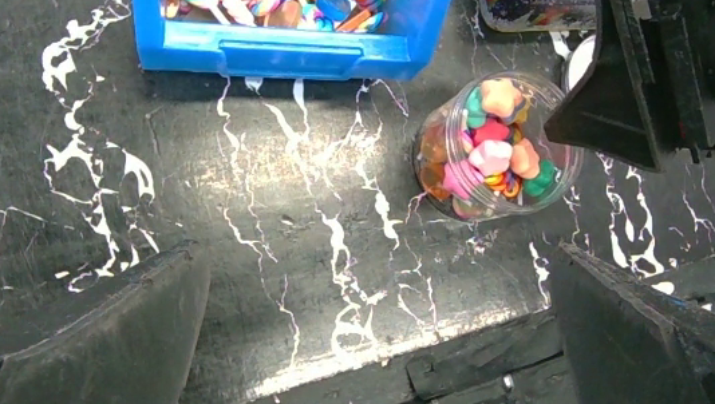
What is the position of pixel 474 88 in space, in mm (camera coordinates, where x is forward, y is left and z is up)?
(315, -65, 62)

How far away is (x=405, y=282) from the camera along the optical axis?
35.4 centimetres

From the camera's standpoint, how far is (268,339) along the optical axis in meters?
0.329

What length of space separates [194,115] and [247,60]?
53 millimetres

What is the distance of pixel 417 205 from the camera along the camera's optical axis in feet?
1.191

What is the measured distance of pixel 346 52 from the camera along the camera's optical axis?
0.306 metres

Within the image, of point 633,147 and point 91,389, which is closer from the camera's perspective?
point 91,389

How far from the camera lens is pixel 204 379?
318 millimetres

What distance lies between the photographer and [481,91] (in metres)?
0.315

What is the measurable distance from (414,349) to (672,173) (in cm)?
23.8

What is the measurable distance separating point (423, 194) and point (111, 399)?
27.9 cm

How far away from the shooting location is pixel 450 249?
1.195ft

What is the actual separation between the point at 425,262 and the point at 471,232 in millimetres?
38

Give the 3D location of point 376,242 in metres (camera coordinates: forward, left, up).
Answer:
(0.353, -0.013, -0.025)

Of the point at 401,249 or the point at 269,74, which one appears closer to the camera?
the point at 269,74

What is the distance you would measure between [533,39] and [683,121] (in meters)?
0.178

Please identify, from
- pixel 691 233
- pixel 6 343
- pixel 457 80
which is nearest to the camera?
pixel 6 343

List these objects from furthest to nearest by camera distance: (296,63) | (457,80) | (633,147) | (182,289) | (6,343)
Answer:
1. (457,80)
2. (296,63)
3. (633,147)
4. (182,289)
5. (6,343)

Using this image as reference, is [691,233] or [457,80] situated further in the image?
[691,233]

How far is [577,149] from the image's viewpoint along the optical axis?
339 mm

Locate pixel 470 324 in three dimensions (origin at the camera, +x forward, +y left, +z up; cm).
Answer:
(36.1, -7.2, -7.7)

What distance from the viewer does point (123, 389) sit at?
0.106 m

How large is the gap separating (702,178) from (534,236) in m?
0.155
